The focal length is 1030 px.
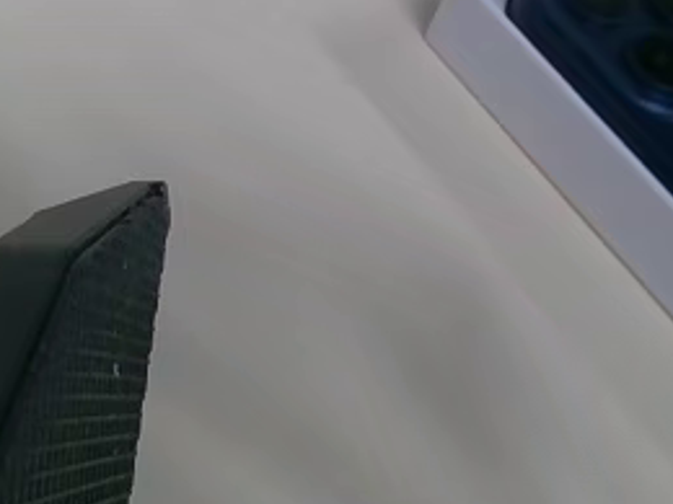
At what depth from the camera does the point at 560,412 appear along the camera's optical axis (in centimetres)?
17.2

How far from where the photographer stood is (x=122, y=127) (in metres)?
0.17

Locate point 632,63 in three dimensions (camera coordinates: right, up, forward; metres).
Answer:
(0.056, 0.036, 0.190)

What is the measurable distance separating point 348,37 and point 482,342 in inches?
2.66

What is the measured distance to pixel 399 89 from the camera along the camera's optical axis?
0.653 feet

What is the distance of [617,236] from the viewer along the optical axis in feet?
0.62

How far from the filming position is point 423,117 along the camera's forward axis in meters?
0.20

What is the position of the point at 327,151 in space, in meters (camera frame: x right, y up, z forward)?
(-0.002, 0.018, 0.187)

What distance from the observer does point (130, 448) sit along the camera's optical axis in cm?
9.1

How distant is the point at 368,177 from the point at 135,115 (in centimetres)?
4.3

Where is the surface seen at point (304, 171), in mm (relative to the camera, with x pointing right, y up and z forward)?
(-6, 14, 183)

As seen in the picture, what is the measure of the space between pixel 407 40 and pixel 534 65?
0.03 meters

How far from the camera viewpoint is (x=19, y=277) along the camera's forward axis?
7.5 centimetres

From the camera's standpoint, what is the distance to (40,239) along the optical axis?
8.0cm

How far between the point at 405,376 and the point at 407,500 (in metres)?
0.02

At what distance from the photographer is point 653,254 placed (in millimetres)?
185
